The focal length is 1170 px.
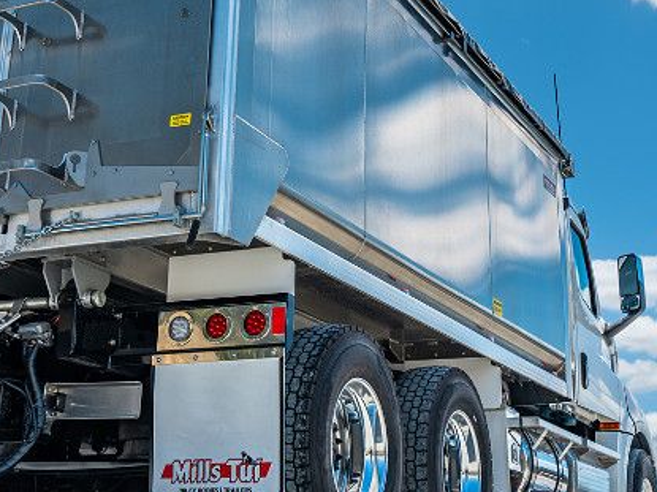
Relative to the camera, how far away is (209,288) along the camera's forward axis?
18.8 ft

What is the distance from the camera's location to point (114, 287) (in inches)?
241

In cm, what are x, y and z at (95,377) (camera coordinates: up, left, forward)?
(-71, 127, 637)

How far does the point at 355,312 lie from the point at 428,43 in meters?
2.01

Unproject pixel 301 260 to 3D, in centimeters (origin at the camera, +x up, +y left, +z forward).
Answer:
(-7, 14, 588)

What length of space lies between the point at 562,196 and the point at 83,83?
6.62 metres

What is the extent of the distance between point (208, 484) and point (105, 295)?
109 centimetres

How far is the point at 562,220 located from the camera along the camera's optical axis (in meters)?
11.2

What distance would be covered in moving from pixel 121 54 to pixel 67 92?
323 millimetres

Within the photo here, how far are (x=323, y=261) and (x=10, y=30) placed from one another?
2.01 metres

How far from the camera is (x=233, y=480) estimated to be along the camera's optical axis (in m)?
5.46

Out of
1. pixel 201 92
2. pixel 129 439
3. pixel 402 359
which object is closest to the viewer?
pixel 201 92

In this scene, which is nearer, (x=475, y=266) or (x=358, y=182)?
(x=358, y=182)

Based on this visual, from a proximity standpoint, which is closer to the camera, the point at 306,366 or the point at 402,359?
the point at 306,366

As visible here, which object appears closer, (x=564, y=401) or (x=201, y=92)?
(x=201, y=92)

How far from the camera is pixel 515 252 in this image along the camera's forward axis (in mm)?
9594

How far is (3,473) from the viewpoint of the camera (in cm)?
568

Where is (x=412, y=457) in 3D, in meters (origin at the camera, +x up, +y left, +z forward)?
(-1.22, -0.48, 6.96)

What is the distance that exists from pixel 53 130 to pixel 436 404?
112 inches

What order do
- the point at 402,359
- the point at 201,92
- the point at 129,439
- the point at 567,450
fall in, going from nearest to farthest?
1. the point at 201,92
2. the point at 129,439
3. the point at 402,359
4. the point at 567,450

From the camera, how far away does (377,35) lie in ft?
23.4

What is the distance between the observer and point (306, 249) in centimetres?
596

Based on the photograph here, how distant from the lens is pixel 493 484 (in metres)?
8.59
